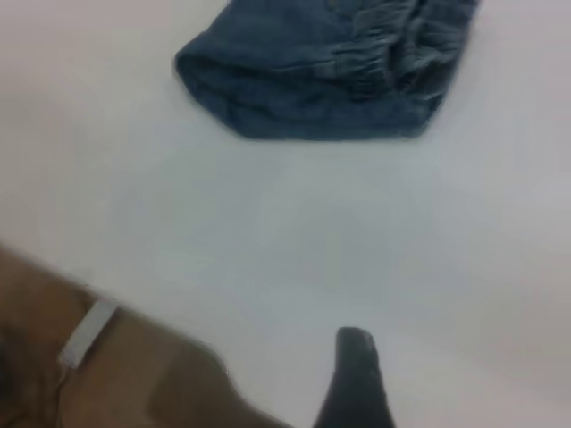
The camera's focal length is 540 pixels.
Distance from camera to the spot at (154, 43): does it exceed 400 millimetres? yep
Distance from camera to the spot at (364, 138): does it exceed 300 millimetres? yep
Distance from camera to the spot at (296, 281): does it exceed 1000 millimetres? nope
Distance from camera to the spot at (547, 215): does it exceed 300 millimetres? yep
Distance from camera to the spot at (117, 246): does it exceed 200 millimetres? yep
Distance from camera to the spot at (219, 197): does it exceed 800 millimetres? nope
